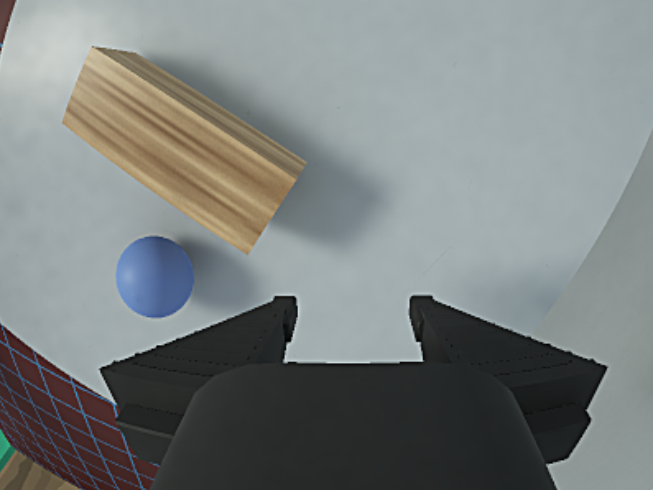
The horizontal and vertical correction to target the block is 6.2cm left and 4.6cm up.
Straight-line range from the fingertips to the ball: 9.0cm.
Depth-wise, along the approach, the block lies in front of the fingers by 2.9cm.
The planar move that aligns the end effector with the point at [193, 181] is 5.9cm left and 3.2cm up.
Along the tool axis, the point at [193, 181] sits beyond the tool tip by 2.9cm.
